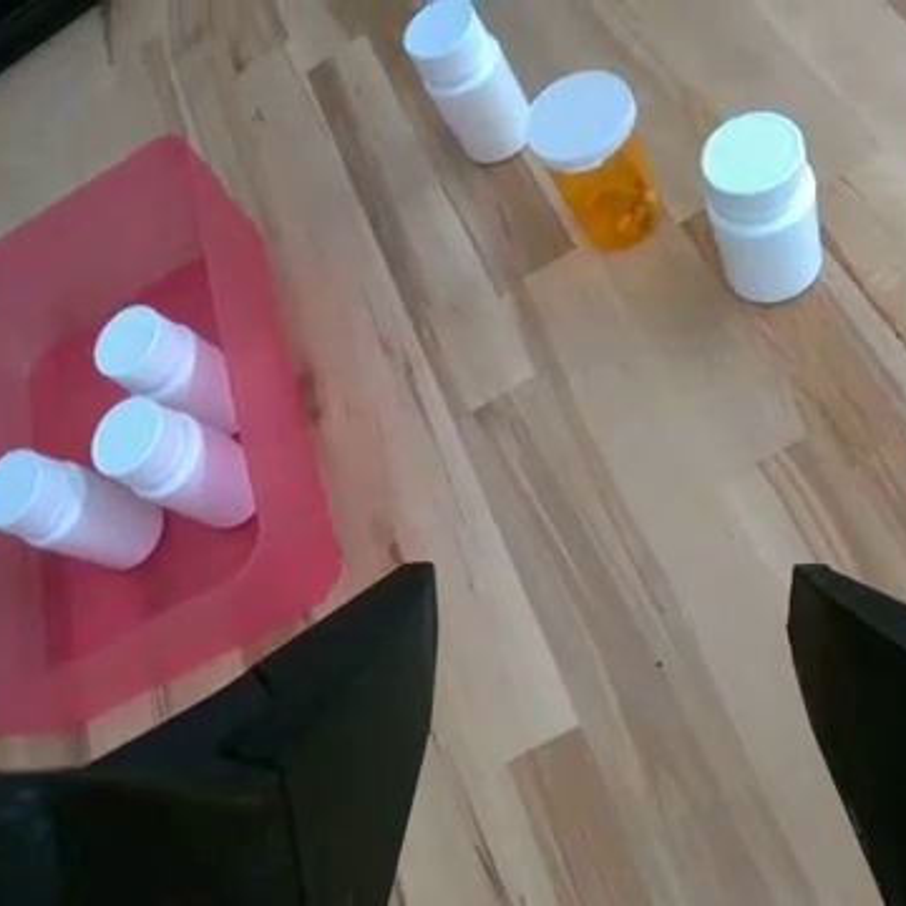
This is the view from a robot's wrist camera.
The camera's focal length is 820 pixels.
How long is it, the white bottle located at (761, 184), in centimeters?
7.4 cm or so.

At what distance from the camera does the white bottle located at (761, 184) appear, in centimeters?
I'd say 27.8 cm.

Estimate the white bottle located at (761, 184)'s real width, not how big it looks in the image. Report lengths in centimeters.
It measures about 3.6 cm.

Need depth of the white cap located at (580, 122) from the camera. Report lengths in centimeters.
About 32.2 cm from the camera.

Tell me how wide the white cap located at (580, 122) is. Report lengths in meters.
0.044 m wide.

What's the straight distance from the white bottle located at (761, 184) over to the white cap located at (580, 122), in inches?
They're about 3.3 in apart.

